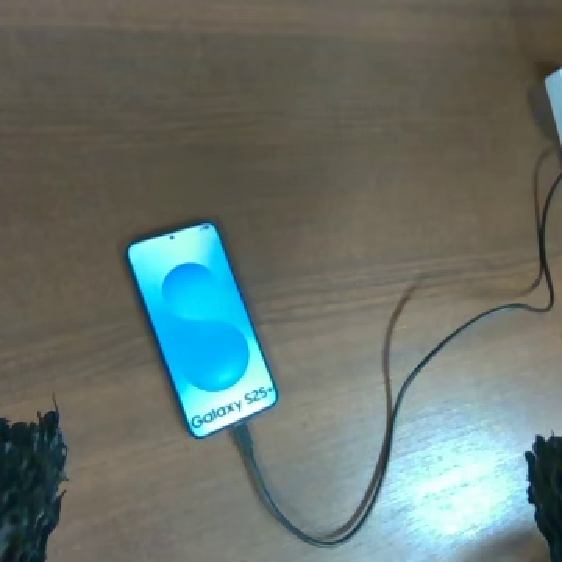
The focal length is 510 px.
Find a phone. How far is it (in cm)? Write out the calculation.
Pixel: (178, 263)
Edge pixels: (167, 233), (237, 422)
Size in the image = sqrt((237 - 167)^2 + (422 - 233)^2) = 202 px
Physical size: about 15.8 cm
Distance from the camera = focal length * physical size / size in the image = 510 * 15.8 / 202 = 39.9 cm
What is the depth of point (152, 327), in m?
0.387
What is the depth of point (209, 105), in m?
0.441
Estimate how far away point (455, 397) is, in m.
0.491
